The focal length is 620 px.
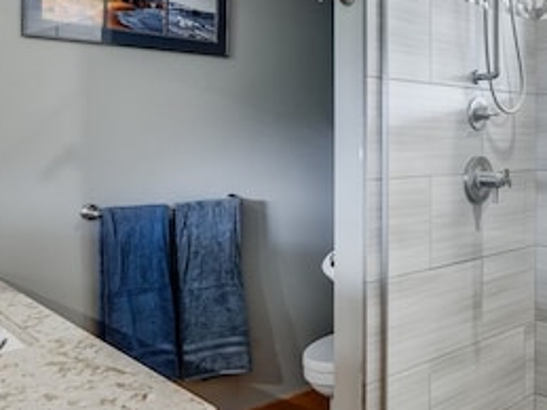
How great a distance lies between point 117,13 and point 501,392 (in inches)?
79.4

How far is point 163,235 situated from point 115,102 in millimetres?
530

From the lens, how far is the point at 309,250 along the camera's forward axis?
297 cm

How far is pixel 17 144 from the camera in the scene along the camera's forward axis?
217cm

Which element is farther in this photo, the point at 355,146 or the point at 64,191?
the point at 64,191

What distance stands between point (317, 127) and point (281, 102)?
0.23 metres

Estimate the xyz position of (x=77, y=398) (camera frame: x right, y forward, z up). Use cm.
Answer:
(-30, 106, -30)

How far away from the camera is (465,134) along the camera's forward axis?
2.10m

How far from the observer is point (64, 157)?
7.43ft

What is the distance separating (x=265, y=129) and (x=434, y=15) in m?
1.03

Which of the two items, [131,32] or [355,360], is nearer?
[355,360]

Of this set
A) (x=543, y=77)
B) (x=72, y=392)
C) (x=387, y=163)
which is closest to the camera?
(x=72, y=392)

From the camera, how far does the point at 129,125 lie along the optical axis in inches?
94.9

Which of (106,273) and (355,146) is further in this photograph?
(106,273)

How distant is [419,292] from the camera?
2.00m

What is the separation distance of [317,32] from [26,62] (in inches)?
52.3

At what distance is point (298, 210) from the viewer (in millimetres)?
2932

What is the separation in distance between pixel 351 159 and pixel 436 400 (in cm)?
87

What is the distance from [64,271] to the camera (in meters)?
2.30

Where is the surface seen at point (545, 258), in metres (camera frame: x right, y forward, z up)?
(1.06, 2.34, -0.21)

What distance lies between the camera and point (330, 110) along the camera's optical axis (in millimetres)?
2972

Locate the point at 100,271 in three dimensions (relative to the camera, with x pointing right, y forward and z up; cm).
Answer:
(-61, 235, -23)

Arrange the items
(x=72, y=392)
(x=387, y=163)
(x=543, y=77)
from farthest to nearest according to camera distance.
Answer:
(x=543, y=77)
(x=387, y=163)
(x=72, y=392)
